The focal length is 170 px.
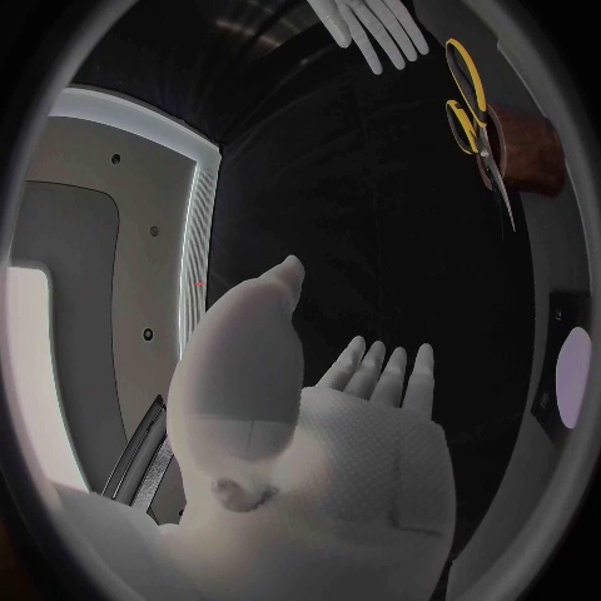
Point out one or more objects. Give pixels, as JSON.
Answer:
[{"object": "scissors", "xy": [480, 99]}]

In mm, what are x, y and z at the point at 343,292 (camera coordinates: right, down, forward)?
(155, -24, 625)

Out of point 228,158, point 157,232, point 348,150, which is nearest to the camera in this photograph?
point 348,150

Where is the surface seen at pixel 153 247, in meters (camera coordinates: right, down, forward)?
(-1.055, -0.302, 0.909)

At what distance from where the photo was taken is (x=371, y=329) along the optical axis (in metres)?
0.562

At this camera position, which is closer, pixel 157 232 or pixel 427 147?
pixel 427 147

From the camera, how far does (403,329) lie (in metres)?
0.497

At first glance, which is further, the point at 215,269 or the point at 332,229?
the point at 215,269

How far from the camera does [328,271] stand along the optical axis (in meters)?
0.662

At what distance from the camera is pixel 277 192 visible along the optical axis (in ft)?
2.753

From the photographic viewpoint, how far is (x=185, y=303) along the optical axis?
3.731 ft

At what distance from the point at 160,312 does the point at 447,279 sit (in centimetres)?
160.1

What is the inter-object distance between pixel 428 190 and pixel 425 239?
148 mm

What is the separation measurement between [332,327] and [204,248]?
118.1 centimetres

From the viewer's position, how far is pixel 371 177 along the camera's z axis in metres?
0.561

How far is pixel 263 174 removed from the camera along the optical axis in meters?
0.915

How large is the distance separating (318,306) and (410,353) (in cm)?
37.4

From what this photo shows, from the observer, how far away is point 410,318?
0.487 m
